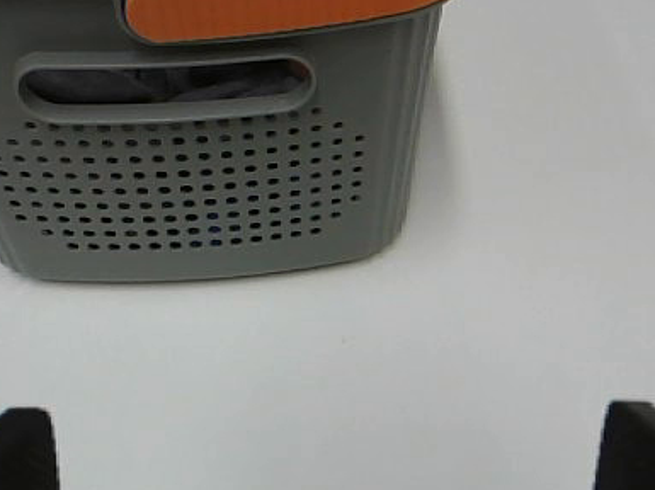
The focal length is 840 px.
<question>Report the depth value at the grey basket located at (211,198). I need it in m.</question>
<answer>About 0.404 m</answer>
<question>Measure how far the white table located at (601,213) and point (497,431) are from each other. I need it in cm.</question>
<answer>About 16.5 cm</answer>
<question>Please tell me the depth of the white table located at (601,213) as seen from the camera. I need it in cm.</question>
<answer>About 49.8 cm</answer>
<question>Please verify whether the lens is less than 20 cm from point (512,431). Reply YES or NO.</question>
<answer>NO</answer>
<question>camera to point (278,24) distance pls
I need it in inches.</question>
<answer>About 12.5 in</answer>
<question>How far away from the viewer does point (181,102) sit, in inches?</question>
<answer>About 14.0 in</answer>
